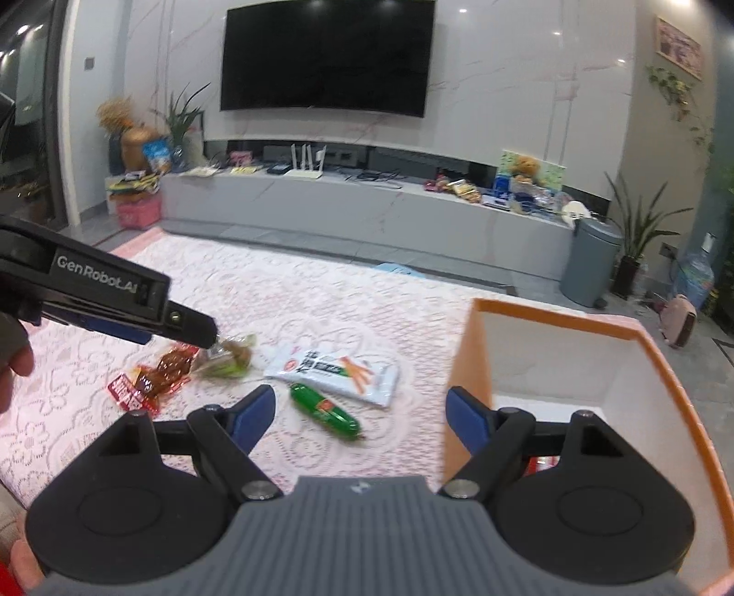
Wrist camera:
Q1. How do the television near x=325, y=57 and the white packet near x=337, y=369 compare, which is closer to the camera?
A1. the white packet

Q2. Give me the depth of point x=220, y=173.
A2. approximately 1.80 m

Q3. Who's farther from the camera here, the grey TV bench near x=367, y=206 or the green sausage near x=326, y=411?
A3. the grey TV bench

Q4. Can you tell if point x=404, y=79 is more than 0.9 m away from the camera? (Y/N)
A4. Y

Q5. Which is nearer in depth, point x=388, y=396 or point x=607, y=302?
A5. point x=388, y=396

Q6. Does the gap between the lens and the brown snack pack near x=232, y=355 exceed 0.8 m? (Y/N)
A6. N

Q7. Distance of the red wrapper near x=151, y=378 relative to the grey TV bench near x=367, y=206?
A7. approximately 1.54 m

